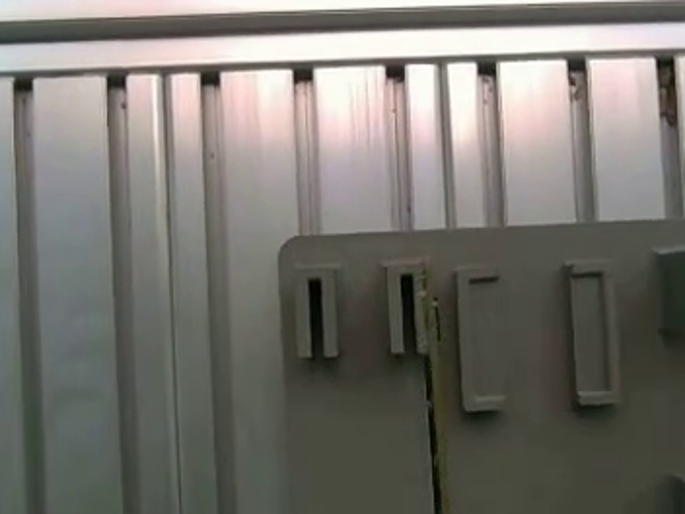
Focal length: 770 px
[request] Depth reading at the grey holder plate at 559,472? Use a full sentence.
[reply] From the look of it, the grey holder plate at 559,472 is 31.5cm from the camera.
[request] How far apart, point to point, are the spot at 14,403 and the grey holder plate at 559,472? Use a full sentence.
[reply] Between the spot at 14,403 and the grey holder plate at 559,472, the distance is 23.1cm.
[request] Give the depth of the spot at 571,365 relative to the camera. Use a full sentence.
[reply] The z-distance from the camera to the spot at 571,365 is 31.6cm.
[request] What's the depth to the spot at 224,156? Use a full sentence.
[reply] The spot at 224,156 sits 33.7cm from the camera.
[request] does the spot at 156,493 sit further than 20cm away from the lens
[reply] Yep.
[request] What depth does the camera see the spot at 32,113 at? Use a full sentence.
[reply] From the lens, the spot at 32,113 is about 34.7cm away.
